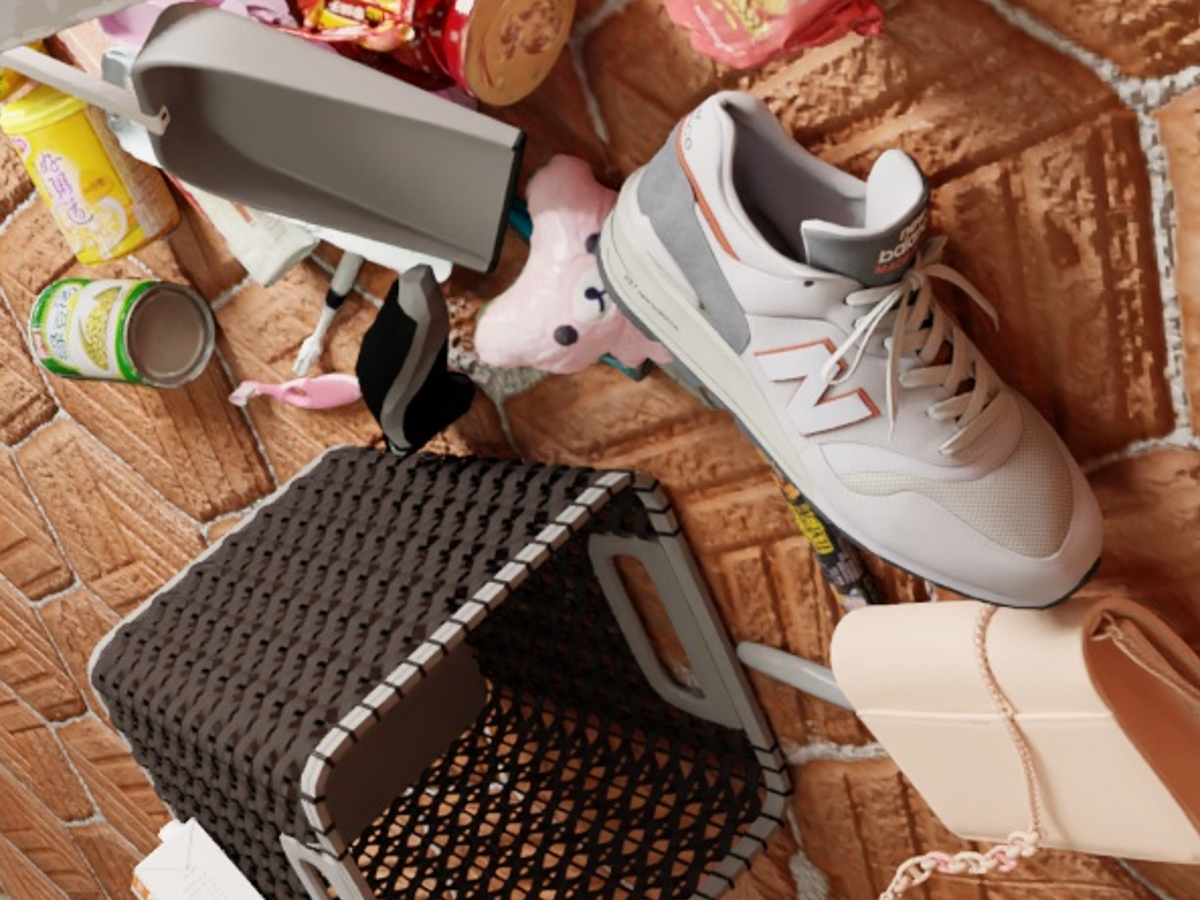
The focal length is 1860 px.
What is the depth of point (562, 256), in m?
0.792
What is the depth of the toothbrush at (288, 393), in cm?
111.8
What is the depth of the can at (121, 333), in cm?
117.2
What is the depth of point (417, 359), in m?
0.916
